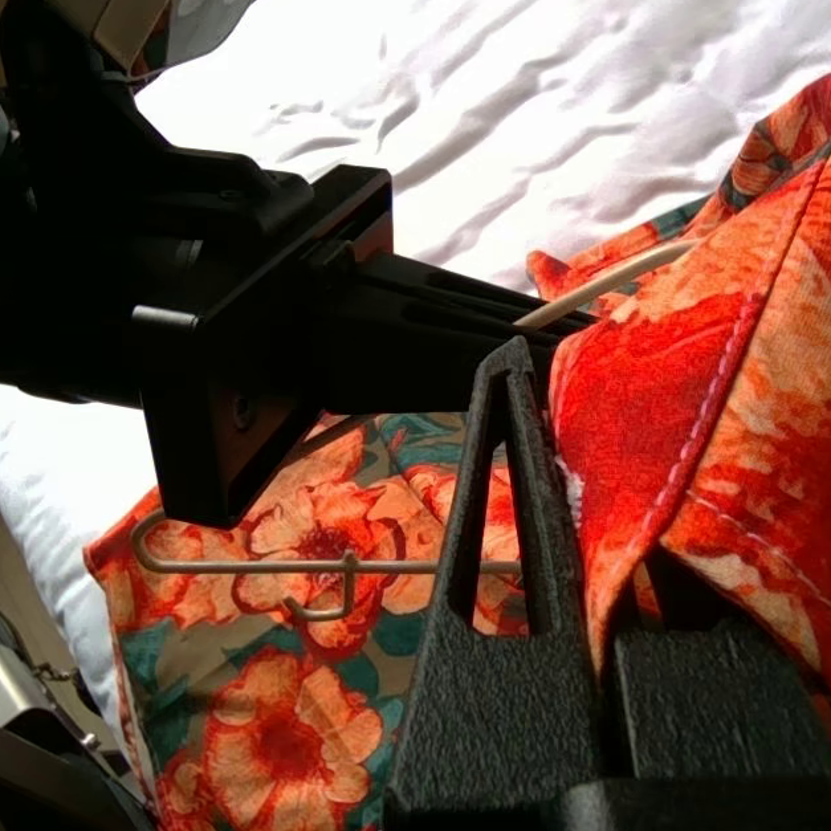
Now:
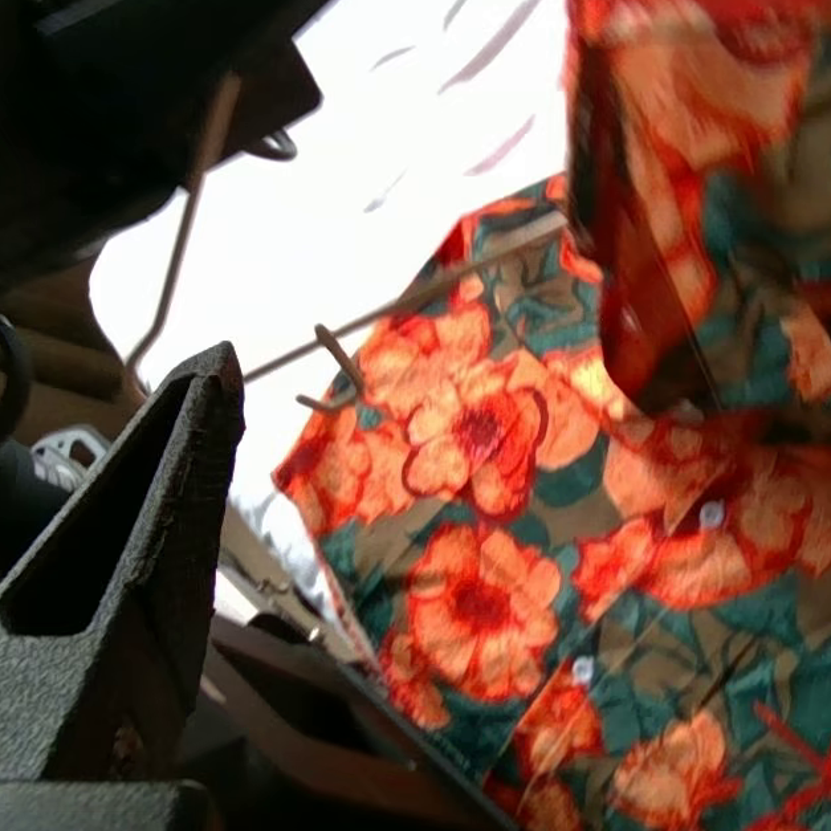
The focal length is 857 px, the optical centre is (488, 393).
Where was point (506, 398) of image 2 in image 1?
[365, 526]
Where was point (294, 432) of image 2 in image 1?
[124, 509]
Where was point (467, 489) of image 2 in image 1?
[301, 615]
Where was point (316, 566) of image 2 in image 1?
[110, 662]
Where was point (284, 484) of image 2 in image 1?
[96, 565]
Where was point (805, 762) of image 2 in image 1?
out of view
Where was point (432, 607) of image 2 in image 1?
[233, 737]
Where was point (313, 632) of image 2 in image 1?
[87, 737]
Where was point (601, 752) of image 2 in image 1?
out of view
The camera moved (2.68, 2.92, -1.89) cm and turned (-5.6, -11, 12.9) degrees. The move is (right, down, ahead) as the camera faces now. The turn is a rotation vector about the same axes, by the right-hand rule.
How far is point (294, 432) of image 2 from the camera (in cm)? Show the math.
Match in image 1: (124, 509)
Lens distortion: small
With the camera's turn undone = (124, 509) rotated by (5.6, 11, -12.9) degrees = (330, 476)
Disparity in y = 476 - 432 = 44 px
Pixels from centre = 476 - 393 = 83 px
Depth = (focal length * move down - pixels from centre * move ahead) / disparity = (857 * 2.92 - 83 * (-1.89)) / 44 = (2502.44 - (-156.87)) / 44 = 2659.31 / 44 = 60.4 cm
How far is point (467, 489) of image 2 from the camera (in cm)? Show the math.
Match in image 1: (301, 615)
Lens distortion: small
With the camera's turn undone = (301, 615) rotated by (5.6, 11, -12.9) degrees = (512, 541)
Disparity in y = 541 - 489 = 52 px
Pixels from centre = 541 - 393 = 148 px
Depth = (focal length * move down - pixels from centre * move ahead) / disparity = (857 * 2.92 - 148 * (-1.89)) / 52 = (2502.44 - (-279.72)) / 52 = 2782.16 / 52 = 53.5 cm
